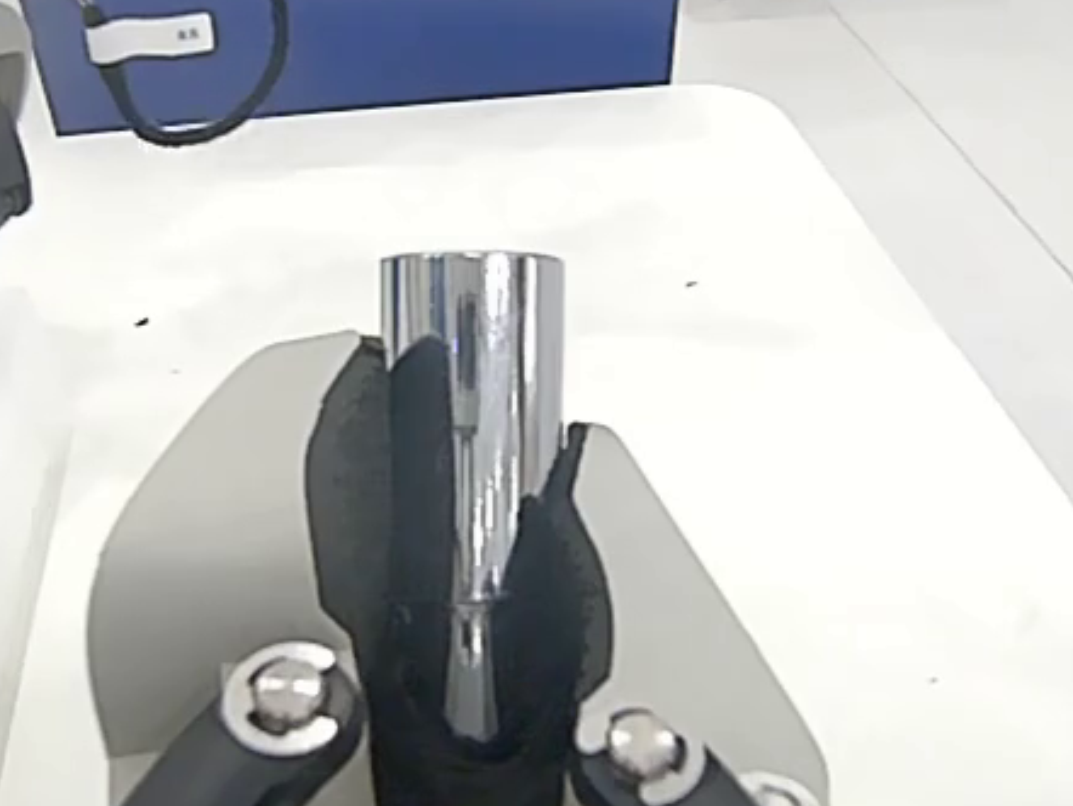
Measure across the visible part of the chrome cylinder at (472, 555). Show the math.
Actual size ≈ 4.9 cm
Endpoints: (472, 253), (472, 741)
Size in pixels = 741 − 253 = 488 px
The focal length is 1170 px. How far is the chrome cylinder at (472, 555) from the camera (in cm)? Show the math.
Distance = focal length × actual size ÷ size in pixels = 1170 × 4.9 ÷ 488 = 11.7 cm
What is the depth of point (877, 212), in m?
1.735
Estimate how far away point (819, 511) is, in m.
0.434
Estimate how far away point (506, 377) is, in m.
0.116
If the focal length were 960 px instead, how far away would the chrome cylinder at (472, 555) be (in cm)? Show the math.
Distance = focal length × actual size ÷ size in pixels = 960 × 4.9 ÷ 488 = 9.6 cm
